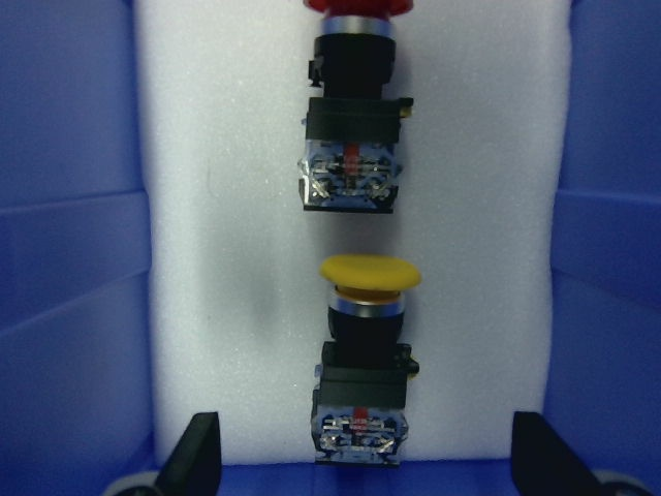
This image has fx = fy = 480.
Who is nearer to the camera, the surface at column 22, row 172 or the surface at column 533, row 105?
The surface at column 22, row 172
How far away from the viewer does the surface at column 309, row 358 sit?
8.2 in
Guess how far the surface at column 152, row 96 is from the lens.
7.6 in
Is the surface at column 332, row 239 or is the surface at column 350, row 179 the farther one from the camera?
The surface at column 332, row 239
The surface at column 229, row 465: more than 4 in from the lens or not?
Yes
